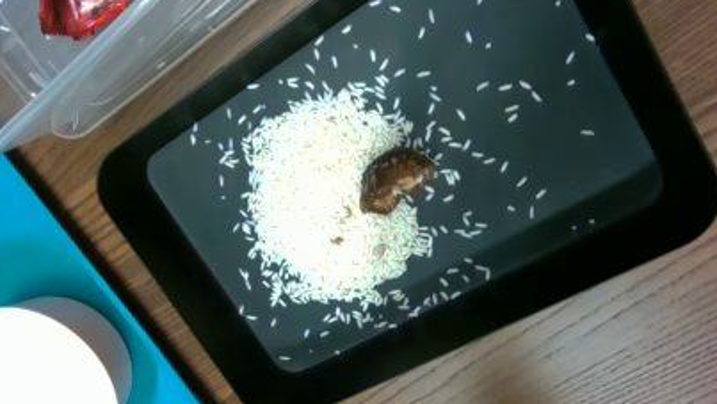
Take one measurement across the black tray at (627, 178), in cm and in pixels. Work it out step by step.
Physical span: about 28.0 cm
Edges: (160, 282), (645, 38)
Apparent span = sqrt((645 - 160)^2 + (282 - 38)^2) = 543 px
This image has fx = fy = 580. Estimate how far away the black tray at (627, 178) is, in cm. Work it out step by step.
Depth = focal length * physical span / apparent span = 580 * 28.0 / 543 = 29.9 cm
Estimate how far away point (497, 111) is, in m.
0.30
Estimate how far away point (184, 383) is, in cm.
38.5
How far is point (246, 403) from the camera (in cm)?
34.8
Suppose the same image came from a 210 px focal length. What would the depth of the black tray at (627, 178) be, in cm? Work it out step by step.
Depth = focal length * physical span / apparent span = 210 * 28.0 / 543 = 10.8 cm
